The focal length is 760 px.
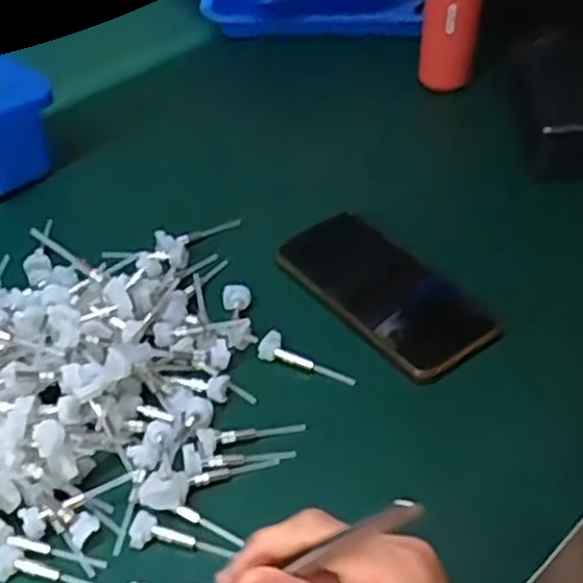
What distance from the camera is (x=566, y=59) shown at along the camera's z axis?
71.9 centimetres

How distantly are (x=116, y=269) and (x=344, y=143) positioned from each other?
33.5 cm

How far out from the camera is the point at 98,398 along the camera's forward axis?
0.442 m

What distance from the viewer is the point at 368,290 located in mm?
536

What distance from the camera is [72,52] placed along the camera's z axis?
0.830 metres

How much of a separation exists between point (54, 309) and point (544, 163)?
1.354 feet

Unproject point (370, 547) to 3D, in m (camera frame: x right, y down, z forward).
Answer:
(0.032, 0.103, 0.294)

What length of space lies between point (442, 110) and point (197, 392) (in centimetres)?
40.2

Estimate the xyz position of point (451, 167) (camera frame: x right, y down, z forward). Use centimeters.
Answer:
(14.3, -10.8, 70.4)

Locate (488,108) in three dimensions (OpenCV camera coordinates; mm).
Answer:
(175, -158, 704)

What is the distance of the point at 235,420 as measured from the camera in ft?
1.550

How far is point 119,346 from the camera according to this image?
47.8 cm

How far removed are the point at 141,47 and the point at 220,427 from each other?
501 mm

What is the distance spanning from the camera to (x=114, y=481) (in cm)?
42.9

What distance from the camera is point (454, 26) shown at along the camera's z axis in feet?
2.255

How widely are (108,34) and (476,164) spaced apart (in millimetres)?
417

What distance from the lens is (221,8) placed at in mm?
820
